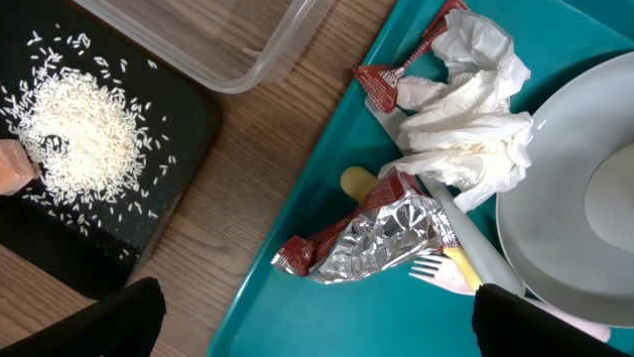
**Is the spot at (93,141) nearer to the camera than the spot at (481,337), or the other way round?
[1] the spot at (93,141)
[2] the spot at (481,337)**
2

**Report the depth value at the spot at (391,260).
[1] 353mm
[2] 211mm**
2

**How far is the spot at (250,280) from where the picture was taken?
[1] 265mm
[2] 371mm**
1

